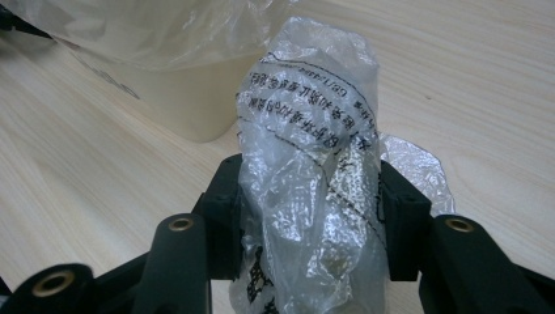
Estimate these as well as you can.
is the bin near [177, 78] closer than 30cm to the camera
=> yes
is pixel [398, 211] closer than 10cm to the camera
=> yes
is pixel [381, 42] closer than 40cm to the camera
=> yes
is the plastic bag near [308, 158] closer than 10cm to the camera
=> yes
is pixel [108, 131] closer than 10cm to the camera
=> no
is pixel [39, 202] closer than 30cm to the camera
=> yes
